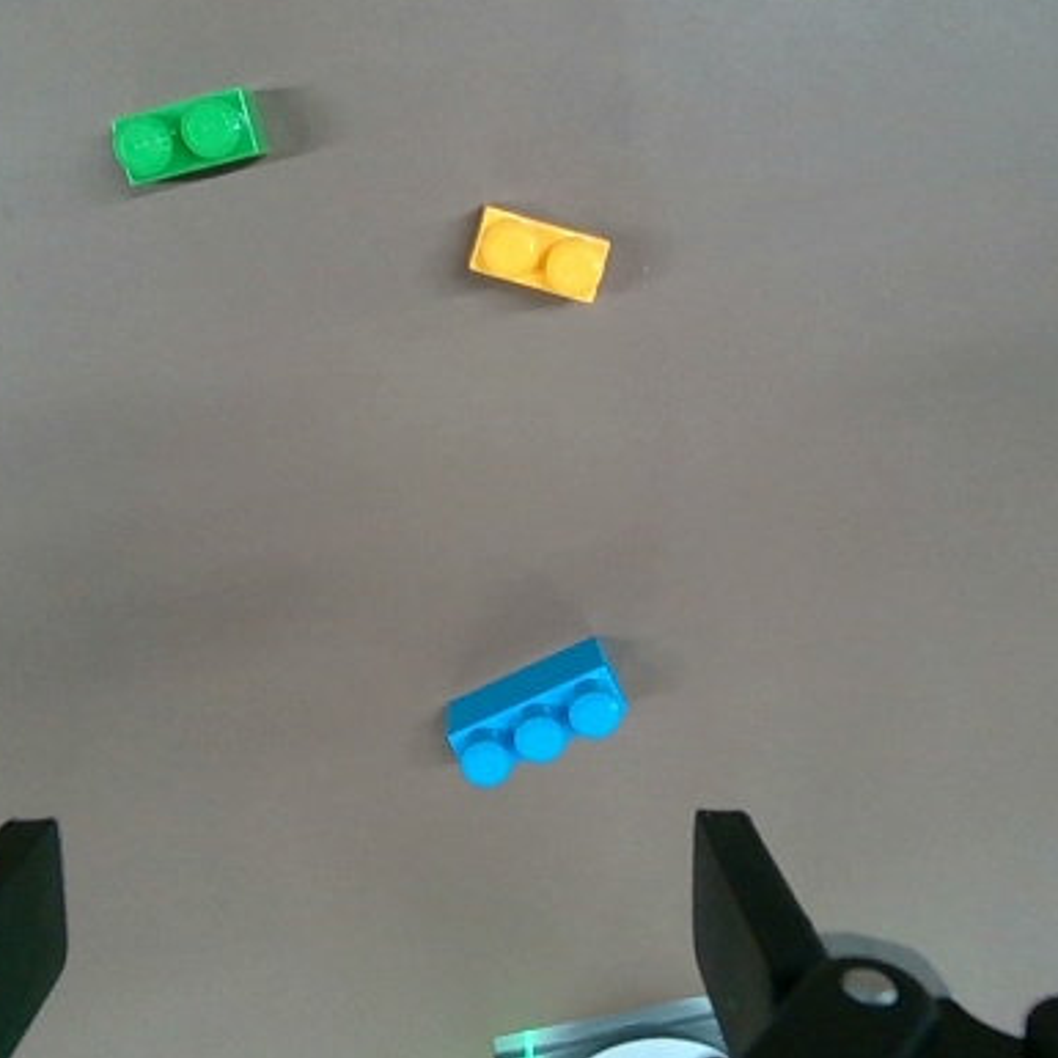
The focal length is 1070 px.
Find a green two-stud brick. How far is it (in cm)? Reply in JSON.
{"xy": [201, 133], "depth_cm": 47.3}
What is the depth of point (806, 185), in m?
0.537
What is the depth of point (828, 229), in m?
0.543
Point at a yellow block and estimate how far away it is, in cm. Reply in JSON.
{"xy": [531, 254], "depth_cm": 50.1}
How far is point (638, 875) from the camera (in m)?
0.639
